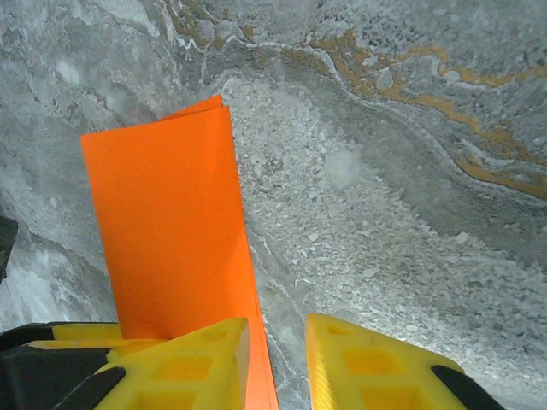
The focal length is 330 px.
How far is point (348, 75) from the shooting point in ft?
0.33

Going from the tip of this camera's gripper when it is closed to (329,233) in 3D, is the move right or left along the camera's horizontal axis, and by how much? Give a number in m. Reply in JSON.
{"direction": "right", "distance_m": 0.018}

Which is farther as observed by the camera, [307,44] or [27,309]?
[27,309]

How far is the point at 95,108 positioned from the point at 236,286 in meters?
0.14

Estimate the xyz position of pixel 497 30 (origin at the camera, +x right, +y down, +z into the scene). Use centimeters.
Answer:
(5.1, -4.0, 7.6)

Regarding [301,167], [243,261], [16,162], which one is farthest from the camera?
[16,162]

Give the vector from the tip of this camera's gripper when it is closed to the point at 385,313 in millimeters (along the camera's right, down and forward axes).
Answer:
(35, -1, 14)

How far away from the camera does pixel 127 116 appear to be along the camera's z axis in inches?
7.04

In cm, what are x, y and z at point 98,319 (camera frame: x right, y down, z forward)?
(-13.9, 9.0, 26.1)

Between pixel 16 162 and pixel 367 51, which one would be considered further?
pixel 16 162

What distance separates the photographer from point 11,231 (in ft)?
0.59

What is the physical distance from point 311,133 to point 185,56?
0.235ft

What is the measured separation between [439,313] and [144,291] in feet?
0.45

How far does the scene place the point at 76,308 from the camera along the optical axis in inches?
11.37

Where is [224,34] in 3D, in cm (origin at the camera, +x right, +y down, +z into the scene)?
(-1.9, -6.5, 12.6)

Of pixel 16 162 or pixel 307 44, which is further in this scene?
pixel 16 162

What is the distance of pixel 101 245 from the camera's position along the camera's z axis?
23.1 centimetres

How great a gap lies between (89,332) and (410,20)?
21.2 cm

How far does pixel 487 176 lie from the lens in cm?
8.3

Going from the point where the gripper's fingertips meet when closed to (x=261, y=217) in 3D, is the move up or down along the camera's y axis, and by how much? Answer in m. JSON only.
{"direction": "up", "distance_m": 0.031}

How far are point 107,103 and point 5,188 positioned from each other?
0.837 ft

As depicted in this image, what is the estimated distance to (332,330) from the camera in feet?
0.26

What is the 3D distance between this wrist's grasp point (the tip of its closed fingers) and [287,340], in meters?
0.05

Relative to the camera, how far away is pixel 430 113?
8.8cm

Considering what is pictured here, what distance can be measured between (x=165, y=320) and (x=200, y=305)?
0.03 meters

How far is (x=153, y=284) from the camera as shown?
165mm

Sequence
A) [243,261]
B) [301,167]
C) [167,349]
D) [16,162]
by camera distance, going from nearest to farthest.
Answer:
[167,349] → [301,167] → [243,261] → [16,162]
